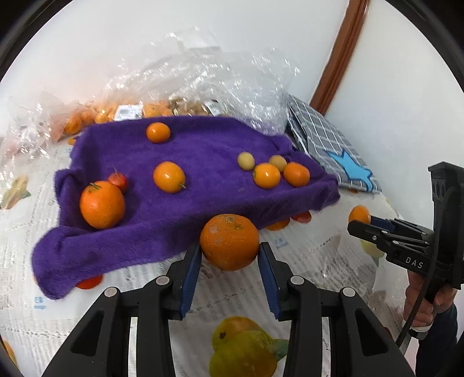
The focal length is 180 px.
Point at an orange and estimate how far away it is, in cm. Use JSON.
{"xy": [266, 176], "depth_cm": 21.1}
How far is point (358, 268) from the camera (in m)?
0.171
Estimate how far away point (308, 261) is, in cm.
16.8
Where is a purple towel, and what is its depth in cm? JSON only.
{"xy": [160, 223], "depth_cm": 11.8}
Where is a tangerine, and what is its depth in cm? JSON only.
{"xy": [168, 176], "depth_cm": 16.8}
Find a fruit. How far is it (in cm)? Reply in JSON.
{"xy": [229, 238], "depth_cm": 10.5}
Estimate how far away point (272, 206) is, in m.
0.172
